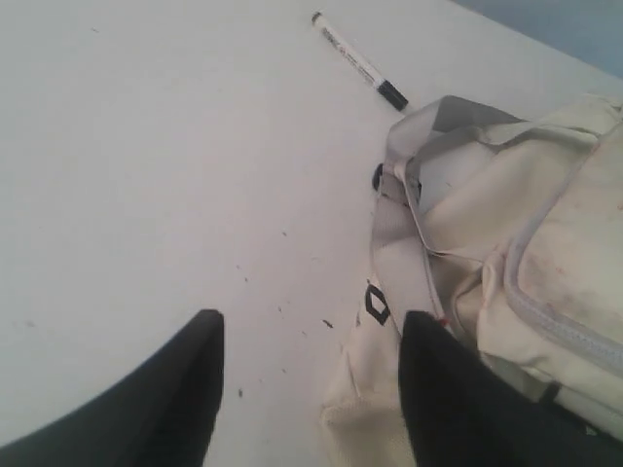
forward distance from the gripper tips along the gripper's axis to the small black buckle at 377,306: 18 centimeters.
the grey strap at 443,122 distance (gripper tips): 41 centimeters.
the small black buckle at 377,306 lateral displacement from the gripper axis: 4 centimeters to the right.
